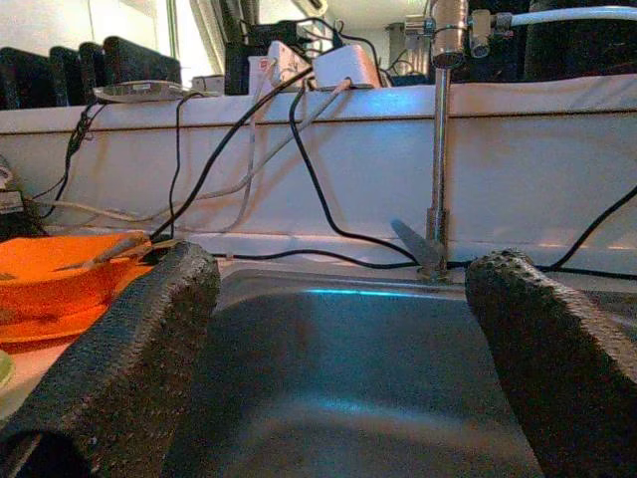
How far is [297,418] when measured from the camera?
0.471 m

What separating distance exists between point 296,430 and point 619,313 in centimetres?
35.7

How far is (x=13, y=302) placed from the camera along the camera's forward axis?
1.186ft

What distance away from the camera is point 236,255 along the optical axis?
587mm

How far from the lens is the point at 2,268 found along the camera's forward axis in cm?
43.7

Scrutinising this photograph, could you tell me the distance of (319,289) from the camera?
478mm

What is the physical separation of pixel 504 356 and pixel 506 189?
44.2 centimetres

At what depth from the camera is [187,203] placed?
0.522 metres

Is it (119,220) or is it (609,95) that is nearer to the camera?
(609,95)

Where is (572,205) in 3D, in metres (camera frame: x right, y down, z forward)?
(0.295, -0.033, 0.463)

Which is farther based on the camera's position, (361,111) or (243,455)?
(361,111)

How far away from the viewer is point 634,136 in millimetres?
431

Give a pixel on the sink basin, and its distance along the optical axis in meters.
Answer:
(339, 388), 0.479 meters

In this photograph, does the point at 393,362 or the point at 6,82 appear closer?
the point at 393,362

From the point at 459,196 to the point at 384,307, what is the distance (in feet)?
0.549

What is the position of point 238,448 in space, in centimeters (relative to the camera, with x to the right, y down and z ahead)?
(-8.6, 23.0, 42.7)

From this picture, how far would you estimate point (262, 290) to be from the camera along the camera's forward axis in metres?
0.475

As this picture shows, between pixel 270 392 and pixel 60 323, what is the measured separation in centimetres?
23.4
